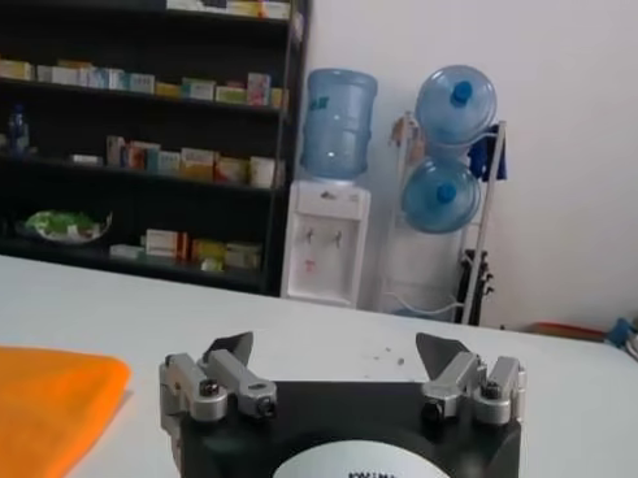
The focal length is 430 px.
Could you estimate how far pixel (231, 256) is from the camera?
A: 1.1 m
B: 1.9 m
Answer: B
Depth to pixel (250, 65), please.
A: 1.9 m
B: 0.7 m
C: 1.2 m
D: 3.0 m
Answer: A
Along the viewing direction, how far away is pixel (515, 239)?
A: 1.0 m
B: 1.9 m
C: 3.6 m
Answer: B
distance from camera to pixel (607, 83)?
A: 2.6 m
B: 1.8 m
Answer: B
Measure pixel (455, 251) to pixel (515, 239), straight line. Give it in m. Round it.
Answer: 0.3 m.
